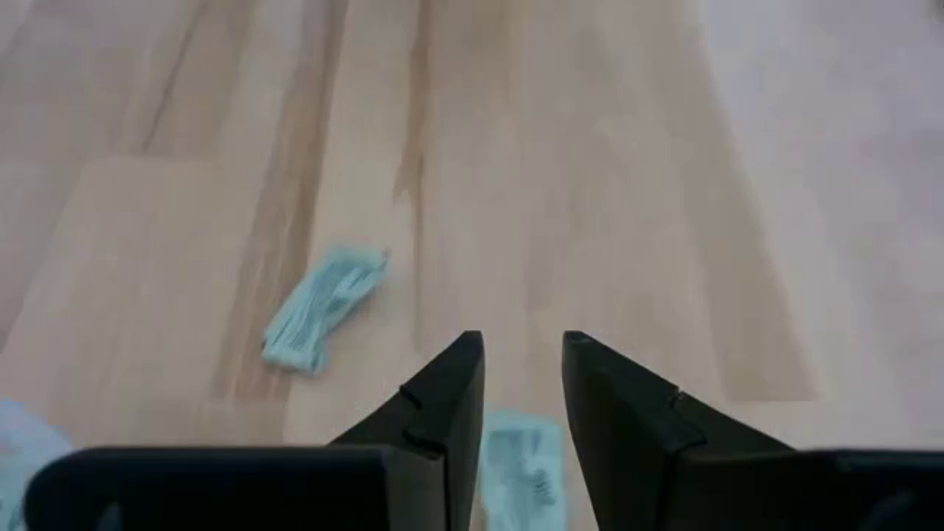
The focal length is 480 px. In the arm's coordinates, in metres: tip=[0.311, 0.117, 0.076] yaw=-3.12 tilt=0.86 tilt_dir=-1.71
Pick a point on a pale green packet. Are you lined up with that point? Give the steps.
Pale green packet: at (522, 443)
Going straight down, the gripper lands at: (462, 421)
Error right in the picture ≈ 0.023 m
Error up in the picture ≈ -0.007 m
Picture right, in the arm's axes = (cos(yaw), sin(yaw)) = (cos(-3.12), sin(-3.12)) = (-1.000, -0.022)
Picture up, in the arm's axes = (-sin(yaw), cos(yaw)) = (0.022, -1.000)
Move = error right × picture right + error up × picture up = 0.023 × (-1.000, -0.022) + (-0.007) × (0.022, -1.000) = (-0.023, 0.006) m
Target = tip + move = (0.311, 0.117) + (-0.023, 0.006) = (0.288, 0.123) m
Distance to move = √((-0.023)² + 0.006²) = 0.024 m
Lined up (within 0.02 m)? 0.024 ≥ 0.02, so no
